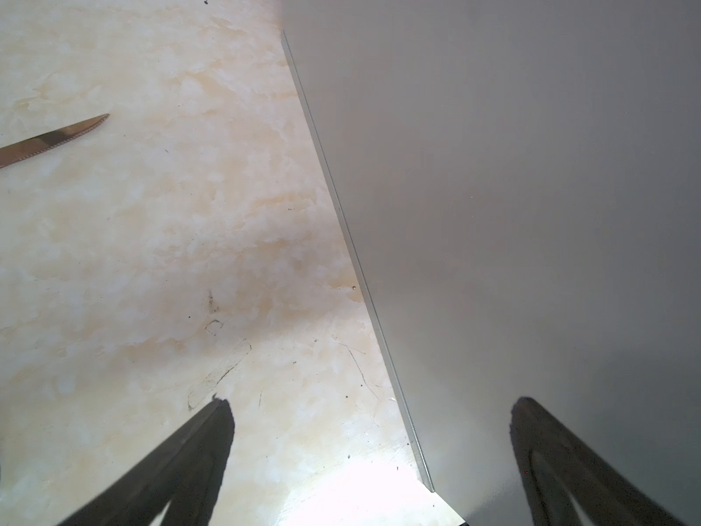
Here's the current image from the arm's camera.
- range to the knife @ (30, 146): 31.7 centimetres.
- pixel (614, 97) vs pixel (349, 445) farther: Pixel (349, 445).
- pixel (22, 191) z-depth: 30.5 centimetres.
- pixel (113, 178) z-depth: 32.2 centimetres.
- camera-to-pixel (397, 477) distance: 28.3 centimetres.
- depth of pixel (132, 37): 37.5 centimetres.
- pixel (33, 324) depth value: 27.7 centimetres.
